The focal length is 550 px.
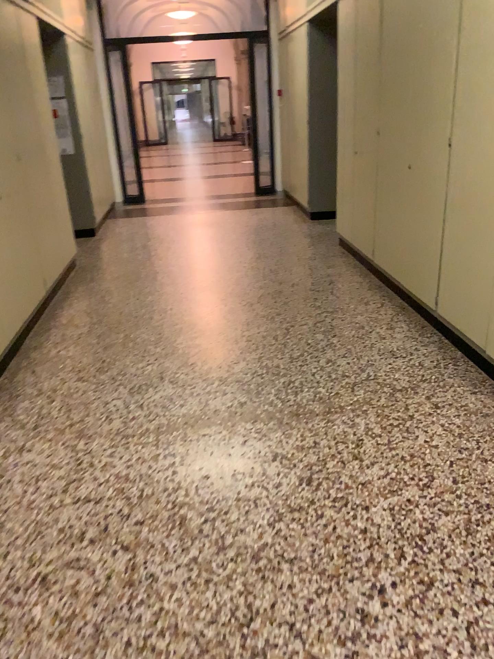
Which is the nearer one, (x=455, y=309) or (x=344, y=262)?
(x=455, y=309)

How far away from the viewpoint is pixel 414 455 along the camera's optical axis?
7.58ft

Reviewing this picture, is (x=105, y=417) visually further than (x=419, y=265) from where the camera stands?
No

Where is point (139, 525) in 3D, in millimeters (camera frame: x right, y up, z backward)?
(-392, -744, -2008)

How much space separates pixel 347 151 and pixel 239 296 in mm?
1608

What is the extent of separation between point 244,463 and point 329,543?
0.57 metres

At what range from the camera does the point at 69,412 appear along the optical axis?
2.80 meters

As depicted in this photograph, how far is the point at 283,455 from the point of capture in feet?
7.79

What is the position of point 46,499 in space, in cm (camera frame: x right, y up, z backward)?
(-79, -70, -217)

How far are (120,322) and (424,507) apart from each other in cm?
255

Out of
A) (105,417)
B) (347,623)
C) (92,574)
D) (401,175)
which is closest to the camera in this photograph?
(347,623)

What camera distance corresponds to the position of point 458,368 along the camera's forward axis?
299 centimetres

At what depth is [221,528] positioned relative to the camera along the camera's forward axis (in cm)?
198

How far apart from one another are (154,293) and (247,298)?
30.7 inches

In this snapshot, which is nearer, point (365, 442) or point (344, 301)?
point (365, 442)

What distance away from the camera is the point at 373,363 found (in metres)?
3.14

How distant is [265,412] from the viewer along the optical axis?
8.95ft

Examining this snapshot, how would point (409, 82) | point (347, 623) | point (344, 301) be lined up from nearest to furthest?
point (347, 623)
point (409, 82)
point (344, 301)

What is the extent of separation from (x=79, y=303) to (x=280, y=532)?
2.88 m

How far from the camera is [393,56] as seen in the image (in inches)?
149

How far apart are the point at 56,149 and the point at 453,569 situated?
14.8ft

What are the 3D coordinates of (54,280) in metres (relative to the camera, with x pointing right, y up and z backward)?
(-1.52, 0.33, -4.33)

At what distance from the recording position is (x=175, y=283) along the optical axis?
4.65 m
